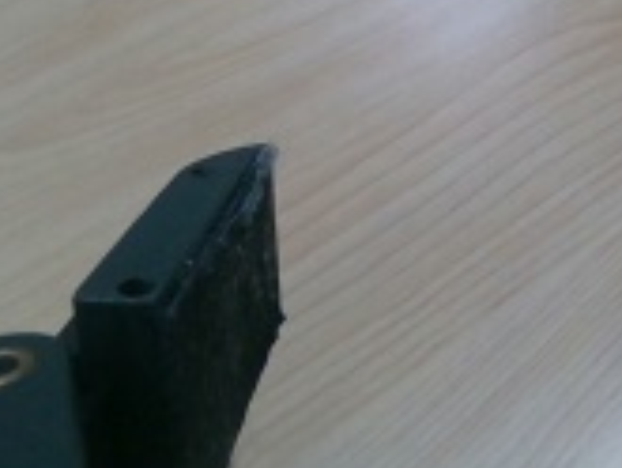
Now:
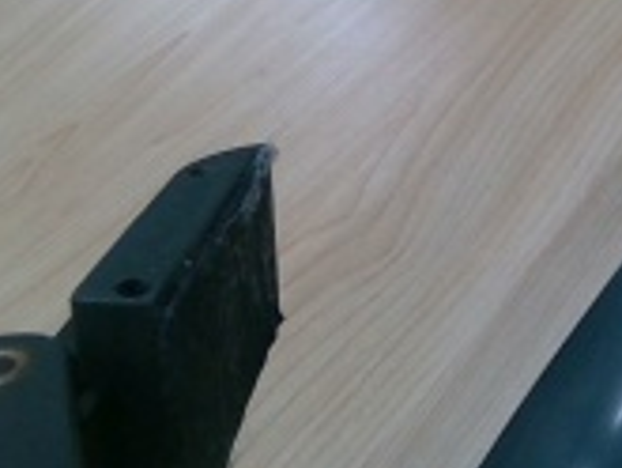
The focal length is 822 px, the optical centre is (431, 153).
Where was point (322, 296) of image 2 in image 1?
[599, 75]
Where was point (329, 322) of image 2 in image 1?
[607, 97]
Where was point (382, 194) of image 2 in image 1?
out of view
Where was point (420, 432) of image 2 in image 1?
out of view
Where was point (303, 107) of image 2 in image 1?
out of view
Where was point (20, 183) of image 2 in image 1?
out of view
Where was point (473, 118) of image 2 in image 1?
out of view
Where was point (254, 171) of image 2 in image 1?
on the gripper
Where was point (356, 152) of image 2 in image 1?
out of view
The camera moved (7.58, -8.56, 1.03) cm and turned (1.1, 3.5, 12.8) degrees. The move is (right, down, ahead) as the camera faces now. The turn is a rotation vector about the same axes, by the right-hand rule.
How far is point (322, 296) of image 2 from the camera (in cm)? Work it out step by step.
In image 1: (599, 75)
Lens distortion: small
With the camera's turn undone = (599, 75) rotated by (-1.1, -3.5, -12.8) degrees = (528, 62)
Parallax in y = 62 − 296 = -234 px
Pixels from centre = 62 − 153 = -91 px
Depth = (focal length × move down − pixels from centre × move ahead) ÷ parallax = (822 × (-8.56) − (-91) × 1.03) ÷ (-234) = (-7036.32 − (-93.73)) ÷ (-234) = -6942.59 ÷ (-234) = 29.7 cm
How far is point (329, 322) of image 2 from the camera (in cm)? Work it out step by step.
In image 1: (607, 97)
Lens distortion: small
With the camera's turn undone = (607, 97) rotated by (-1.1, -3.5, -12.8) degrees = (541, 82)
Parallax in y = 82 − 322 = -240 px
Pixels from centre = 82 − 153 = -71 px
Depth = (focal length × move down − pixels from centre × move ahead) ÷ parallax = (822 × (-8.56) − (-71) × 1.03) ÷ (-240) = (-7036.32 − (-73.13)) ÷ (-240) = -6963.19 ÷ (-240) = 29.0 cm
